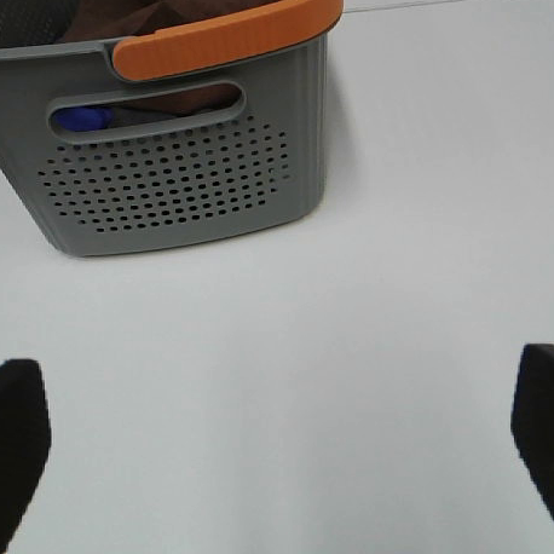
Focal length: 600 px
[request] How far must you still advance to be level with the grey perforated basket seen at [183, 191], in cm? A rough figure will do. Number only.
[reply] 31
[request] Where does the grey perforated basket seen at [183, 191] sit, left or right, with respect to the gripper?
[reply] left
